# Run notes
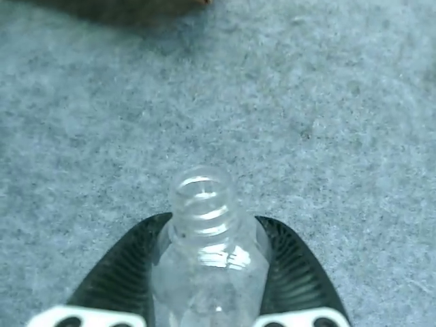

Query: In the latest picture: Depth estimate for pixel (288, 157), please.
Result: 161 mm
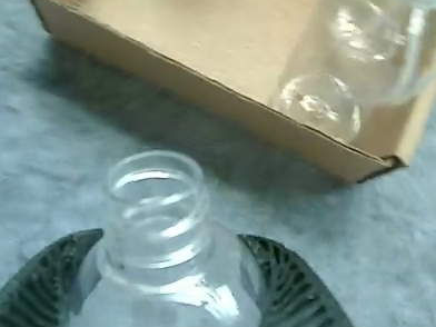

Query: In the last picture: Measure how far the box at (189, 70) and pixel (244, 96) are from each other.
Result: 22 mm
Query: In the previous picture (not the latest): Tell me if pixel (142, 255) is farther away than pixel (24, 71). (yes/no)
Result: no
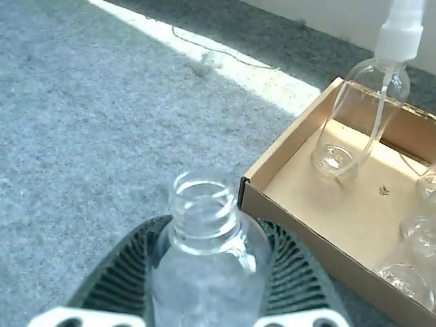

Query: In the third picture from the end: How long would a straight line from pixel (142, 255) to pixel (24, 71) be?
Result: 111 mm
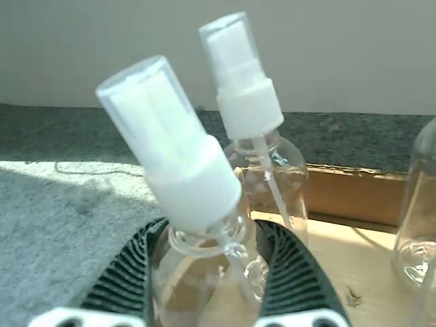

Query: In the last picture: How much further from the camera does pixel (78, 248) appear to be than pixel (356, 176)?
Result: 45 mm
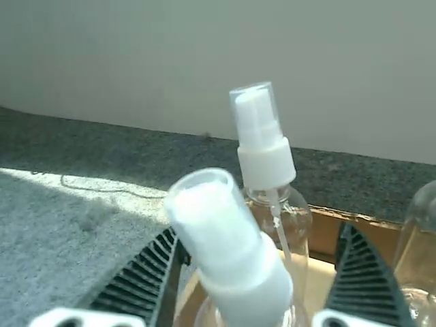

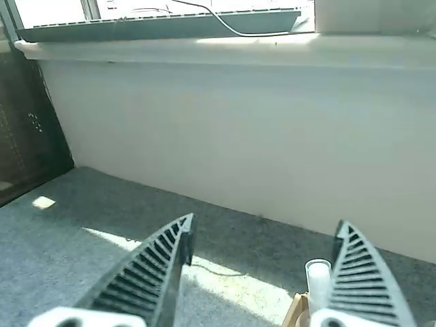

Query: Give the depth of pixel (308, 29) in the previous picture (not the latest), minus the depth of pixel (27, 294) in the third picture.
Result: 86 mm
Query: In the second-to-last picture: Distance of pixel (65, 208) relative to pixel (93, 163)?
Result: 78 mm
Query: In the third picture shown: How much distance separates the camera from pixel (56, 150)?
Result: 265 mm
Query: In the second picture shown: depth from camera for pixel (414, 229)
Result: 214 mm
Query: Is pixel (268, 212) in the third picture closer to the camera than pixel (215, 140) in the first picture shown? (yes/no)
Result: no
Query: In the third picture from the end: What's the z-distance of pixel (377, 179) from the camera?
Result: 183 mm
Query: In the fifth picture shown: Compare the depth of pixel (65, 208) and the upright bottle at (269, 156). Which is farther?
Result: pixel (65, 208)
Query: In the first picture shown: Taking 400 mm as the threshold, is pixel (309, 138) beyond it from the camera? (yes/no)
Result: no
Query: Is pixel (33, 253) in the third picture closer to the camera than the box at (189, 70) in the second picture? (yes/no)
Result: no
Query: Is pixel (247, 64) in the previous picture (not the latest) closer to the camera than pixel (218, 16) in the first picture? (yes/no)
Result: no
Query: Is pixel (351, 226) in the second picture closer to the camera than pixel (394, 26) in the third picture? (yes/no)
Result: no
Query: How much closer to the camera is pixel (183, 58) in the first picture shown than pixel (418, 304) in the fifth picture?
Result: 28 mm
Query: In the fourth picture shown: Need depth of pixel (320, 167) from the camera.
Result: 197 mm
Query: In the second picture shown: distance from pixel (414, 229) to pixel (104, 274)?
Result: 151 mm
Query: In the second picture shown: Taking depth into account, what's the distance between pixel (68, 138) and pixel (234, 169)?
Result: 71 mm
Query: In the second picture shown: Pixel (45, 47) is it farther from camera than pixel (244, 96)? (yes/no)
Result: yes
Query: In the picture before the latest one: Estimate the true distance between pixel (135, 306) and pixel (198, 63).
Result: 300 mm
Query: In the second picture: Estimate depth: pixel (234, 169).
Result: 213 mm
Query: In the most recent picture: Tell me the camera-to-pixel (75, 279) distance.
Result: 413 mm
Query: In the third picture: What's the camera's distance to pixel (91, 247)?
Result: 213 mm
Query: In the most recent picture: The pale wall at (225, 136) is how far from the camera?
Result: 447 mm
